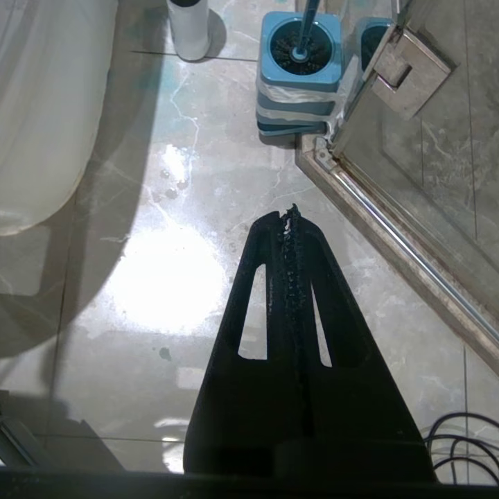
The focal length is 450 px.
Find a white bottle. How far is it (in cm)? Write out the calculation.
Position in the image: (190, 26)
Endpoints: (171, 31), (208, 28)
Span in the image = √((208 − 171)² + (31 − 28)²) = 37 px
Actual span ≈ 5.5 cm
Distance = focal length × actual span / span in the image = 450 × 5.5 / 37 = 66.9 cm
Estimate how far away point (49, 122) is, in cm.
57.5
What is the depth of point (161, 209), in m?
0.678
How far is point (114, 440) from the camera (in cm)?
61.1
